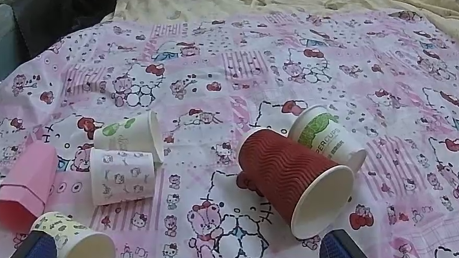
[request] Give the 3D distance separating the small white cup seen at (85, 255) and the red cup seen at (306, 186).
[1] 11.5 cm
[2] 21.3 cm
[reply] [2] 21.3 cm
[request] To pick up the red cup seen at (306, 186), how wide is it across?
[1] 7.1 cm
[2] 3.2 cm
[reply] [1] 7.1 cm
